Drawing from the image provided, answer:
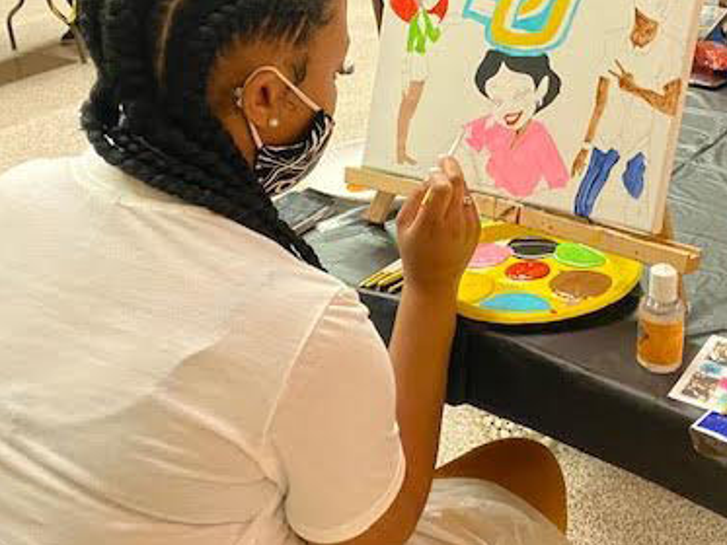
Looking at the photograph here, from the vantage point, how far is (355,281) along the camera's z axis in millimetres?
1266

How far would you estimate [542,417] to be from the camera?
1.11 m

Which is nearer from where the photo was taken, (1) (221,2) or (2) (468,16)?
(1) (221,2)

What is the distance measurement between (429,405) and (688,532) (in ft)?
3.11

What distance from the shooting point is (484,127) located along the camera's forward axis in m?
1.22

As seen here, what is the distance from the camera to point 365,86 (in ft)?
12.6

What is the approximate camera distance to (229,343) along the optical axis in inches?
27.8

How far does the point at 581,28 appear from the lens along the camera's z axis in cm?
114

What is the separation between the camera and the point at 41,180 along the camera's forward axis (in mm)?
842

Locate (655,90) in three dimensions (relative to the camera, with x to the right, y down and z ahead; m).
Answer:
(0.35, -0.22, 1.08)

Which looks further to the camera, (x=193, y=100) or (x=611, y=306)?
(x=611, y=306)

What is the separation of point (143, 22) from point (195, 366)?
29cm

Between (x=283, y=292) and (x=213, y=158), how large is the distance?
15 cm

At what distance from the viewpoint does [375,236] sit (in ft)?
4.53

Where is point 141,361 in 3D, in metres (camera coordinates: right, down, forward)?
(-0.16, 0.07, 0.71)

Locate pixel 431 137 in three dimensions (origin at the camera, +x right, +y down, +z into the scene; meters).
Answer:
(0.09, -0.19, 1.26)

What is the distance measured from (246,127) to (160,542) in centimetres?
36

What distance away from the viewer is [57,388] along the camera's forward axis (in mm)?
736

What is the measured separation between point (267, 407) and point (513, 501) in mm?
482

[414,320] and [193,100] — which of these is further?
[414,320]

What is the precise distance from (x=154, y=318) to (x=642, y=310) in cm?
55

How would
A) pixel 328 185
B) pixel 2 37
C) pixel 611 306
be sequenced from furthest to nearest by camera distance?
pixel 2 37 → pixel 328 185 → pixel 611 306

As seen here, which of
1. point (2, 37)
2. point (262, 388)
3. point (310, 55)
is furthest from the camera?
point (2, 37)
